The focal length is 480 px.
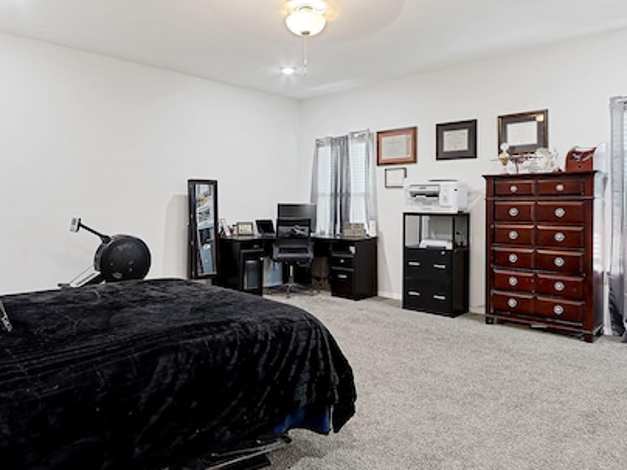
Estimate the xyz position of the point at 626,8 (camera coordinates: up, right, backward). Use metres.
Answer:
(1.85, 2.54, -3.93)

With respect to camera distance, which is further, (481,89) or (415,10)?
(481,89)

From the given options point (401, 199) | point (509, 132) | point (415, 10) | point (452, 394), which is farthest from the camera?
point (401, 199)

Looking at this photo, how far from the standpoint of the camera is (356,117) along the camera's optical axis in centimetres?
654

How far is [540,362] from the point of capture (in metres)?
3.79

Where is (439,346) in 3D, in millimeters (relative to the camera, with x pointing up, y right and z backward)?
(-935, 1061, -4158)

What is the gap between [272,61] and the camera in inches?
208

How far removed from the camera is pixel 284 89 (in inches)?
260

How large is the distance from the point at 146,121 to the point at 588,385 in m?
4.89

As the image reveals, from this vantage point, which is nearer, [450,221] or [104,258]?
[104,258]

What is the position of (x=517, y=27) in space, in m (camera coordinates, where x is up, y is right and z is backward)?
(1.88, 1.83, -4.30)

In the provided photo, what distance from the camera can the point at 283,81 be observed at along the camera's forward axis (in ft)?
20.3

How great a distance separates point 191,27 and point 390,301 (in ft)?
12.6

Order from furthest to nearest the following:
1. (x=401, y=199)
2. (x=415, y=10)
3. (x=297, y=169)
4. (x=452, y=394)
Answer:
(x=297, y=169) → (x=401, y=199) → (x=415, y=10) → (x=452, y=394)

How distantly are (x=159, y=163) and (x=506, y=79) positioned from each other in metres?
4.00

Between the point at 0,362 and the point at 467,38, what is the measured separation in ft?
14.9

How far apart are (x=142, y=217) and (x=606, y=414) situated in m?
4.60

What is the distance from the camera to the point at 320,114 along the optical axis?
22.9 ft

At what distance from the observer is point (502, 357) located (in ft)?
12.7

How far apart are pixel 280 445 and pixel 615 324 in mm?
3627

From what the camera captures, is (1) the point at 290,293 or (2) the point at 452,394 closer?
(2) the point at 452,394

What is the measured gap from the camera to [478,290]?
5457mm

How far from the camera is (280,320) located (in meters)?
2.34
